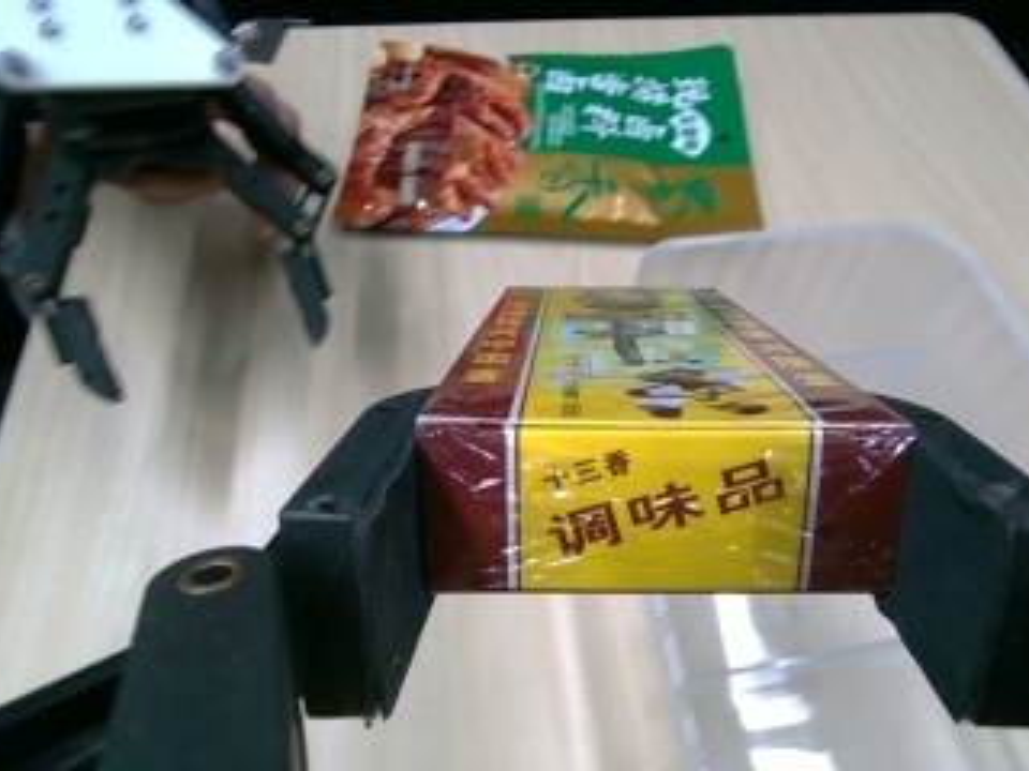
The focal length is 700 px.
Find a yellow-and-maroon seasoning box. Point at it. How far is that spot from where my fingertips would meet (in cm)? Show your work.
Where the fingertips would meet: pixel (633, 426), depth ~ 11.2 cm
Yellow-and-maroon seasoning box: pixel (660, 457), depth ~ 8.2 cm
Ahead = object depth - fingertip depth = 8.2 - 11.2 = -3.0 cm
Right of the fingertips ~ 0.1 cm
Down from the fingertips ~ 0.2 cm
Straight-line distance = sqrt(ahead**2 + right**2 + down**2) = sqrt((-3.0)**2 + 0.1**2 + 0.2**2) = 3.0 cm
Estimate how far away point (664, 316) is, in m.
0.173
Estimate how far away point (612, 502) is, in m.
0.083
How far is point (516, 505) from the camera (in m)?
0.083
